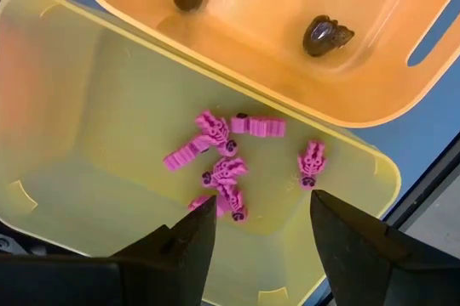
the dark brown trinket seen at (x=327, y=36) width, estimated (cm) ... 2.0
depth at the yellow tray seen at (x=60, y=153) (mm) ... 190
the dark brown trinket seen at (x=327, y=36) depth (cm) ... 14.4
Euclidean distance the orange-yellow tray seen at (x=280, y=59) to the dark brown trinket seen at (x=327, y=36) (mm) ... 28
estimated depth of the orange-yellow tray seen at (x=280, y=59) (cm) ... 16.0
